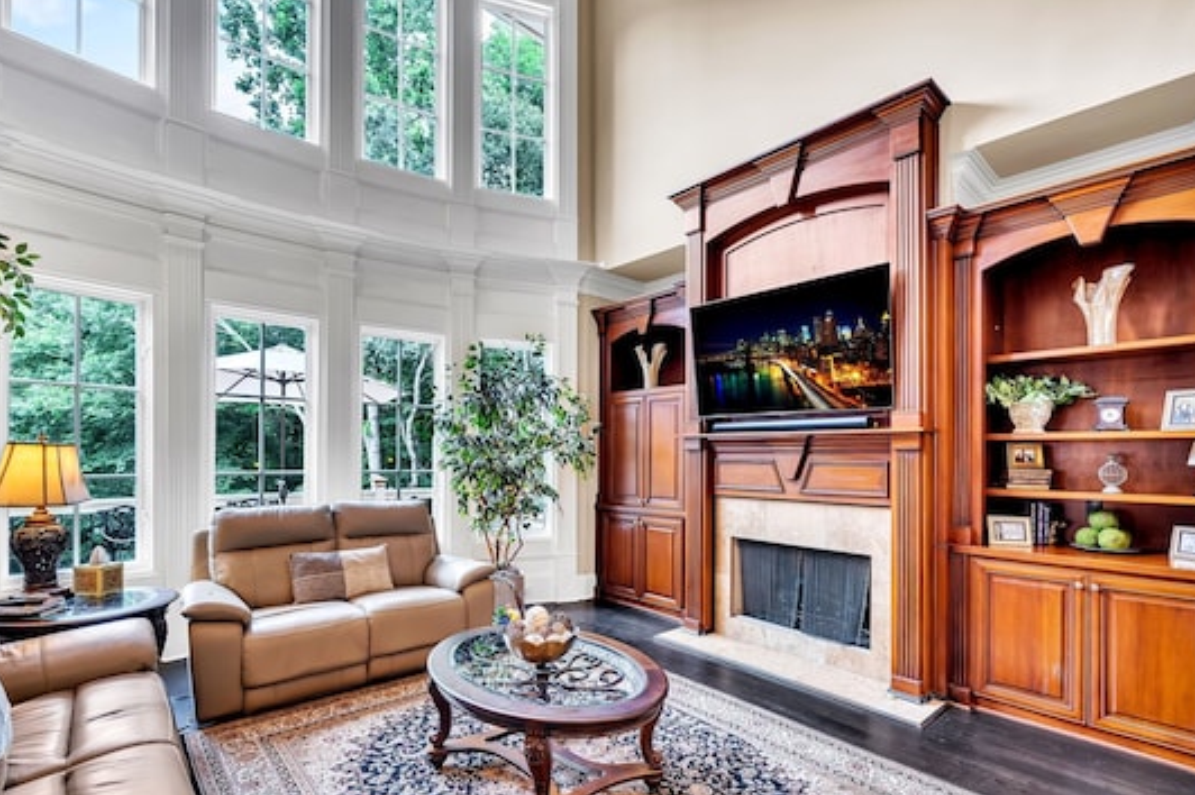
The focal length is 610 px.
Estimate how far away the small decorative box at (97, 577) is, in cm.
308.0
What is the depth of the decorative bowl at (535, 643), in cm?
240.0
